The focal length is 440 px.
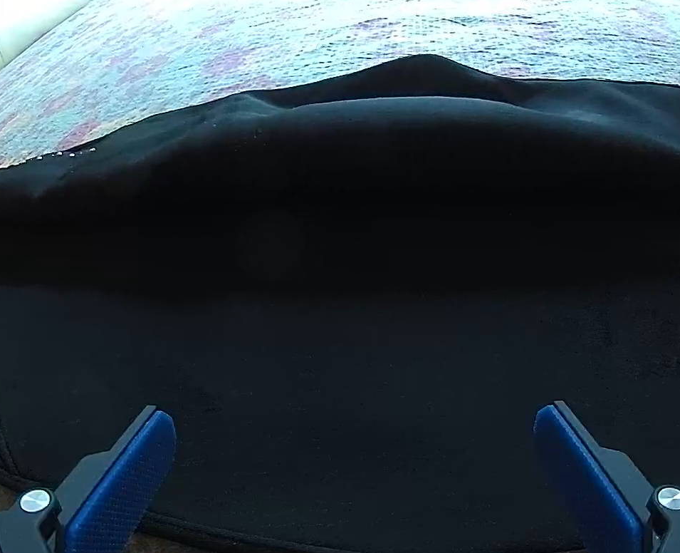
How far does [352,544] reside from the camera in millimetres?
125

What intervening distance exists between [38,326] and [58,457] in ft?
0.286

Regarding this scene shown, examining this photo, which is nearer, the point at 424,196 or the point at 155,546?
the point at 155,546

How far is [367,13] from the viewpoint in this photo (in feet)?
1.458

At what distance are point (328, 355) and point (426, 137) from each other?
0.373 feet

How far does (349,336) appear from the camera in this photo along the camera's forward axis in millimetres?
178

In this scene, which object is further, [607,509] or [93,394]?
[93,394]

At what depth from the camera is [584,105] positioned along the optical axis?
26.1 cm

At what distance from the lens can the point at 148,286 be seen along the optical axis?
21.5 cm

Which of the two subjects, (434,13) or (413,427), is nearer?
(413,427)

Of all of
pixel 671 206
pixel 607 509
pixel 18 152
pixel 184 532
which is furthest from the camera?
pixel 18 152

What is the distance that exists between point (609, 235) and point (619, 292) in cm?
3.6

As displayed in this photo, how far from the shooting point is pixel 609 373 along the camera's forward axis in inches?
5.80

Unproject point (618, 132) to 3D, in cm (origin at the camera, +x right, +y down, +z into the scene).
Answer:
(14.5, -7.6, 19.1)

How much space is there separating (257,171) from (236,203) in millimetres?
23

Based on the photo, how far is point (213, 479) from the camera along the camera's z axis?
146 millimetres

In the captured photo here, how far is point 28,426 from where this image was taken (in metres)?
0.170

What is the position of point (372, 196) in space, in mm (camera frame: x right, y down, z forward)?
(16, -41, 223)

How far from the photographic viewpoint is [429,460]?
0.140 metres

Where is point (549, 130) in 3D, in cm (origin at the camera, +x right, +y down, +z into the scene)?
(10.4, -7.3, 19.5)

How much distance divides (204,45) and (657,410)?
0.565 meters

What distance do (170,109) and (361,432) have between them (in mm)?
336

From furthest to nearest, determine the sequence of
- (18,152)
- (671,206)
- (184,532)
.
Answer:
(18,152)
(671,206)
(184,532)
